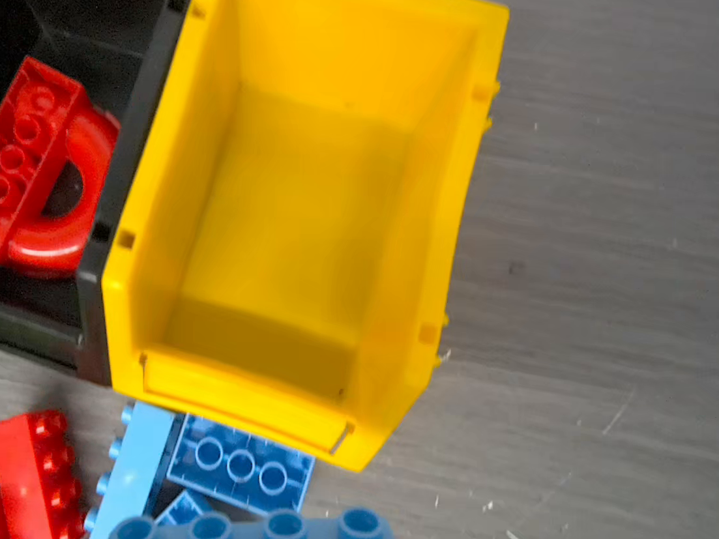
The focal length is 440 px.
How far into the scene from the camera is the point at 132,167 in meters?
0.15

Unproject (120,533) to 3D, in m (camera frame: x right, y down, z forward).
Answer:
(-0.042, 0.044, 0.066)

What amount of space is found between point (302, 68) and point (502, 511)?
9.09 inches

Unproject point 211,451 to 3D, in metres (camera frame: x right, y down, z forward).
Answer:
(-0.070, 0.081, 0.191)

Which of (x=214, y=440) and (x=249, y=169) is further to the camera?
(x=249, y=169)

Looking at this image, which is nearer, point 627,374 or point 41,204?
point 41,204

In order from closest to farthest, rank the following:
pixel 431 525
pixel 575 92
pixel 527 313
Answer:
pixel 431 525 → pixel 527 313 → pixel 575 92

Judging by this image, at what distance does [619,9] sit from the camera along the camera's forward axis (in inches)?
12.29

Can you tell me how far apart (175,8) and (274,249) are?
10.9 cm

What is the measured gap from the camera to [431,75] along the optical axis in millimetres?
218

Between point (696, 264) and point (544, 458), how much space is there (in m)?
0.13

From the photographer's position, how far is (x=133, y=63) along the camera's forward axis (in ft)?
0.77

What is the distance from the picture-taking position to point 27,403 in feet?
0.63

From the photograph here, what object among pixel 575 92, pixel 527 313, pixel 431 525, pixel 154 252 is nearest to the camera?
pixel 154 252

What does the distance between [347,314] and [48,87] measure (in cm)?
19.0

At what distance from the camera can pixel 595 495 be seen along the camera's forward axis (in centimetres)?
24.7

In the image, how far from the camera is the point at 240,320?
22.0 centimetres

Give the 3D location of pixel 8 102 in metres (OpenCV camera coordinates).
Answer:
(-0.174, -0.079, 0.192)

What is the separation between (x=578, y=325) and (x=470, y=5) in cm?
16.0

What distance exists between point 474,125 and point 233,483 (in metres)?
0.17

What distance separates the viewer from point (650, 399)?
26.5 cm

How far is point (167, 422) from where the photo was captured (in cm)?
17.8

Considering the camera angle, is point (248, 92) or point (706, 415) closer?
point (248, 92)
